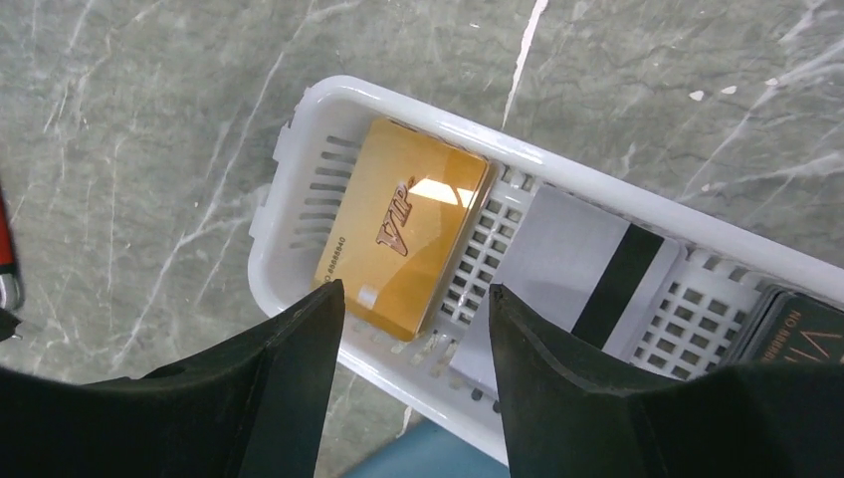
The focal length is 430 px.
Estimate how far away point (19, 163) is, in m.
0.293
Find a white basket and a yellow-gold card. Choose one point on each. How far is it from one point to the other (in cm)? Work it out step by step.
White basket: at (711, 298), depth ~ 16.8 cm
Yellow-gold card: at (420, 181), depth ~ 18.5 cm
Gap across the image ~ 12.4 cm
Depth gap = 18.5 - 16.8 = 1.7 cm
Straight-line distance = sqrt(gap across the image**2 + depth gap**2) = sqrt(12.4**2 + 1.7**2) = 12.5 cm
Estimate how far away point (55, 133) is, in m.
0.279
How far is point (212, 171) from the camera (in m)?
0.241
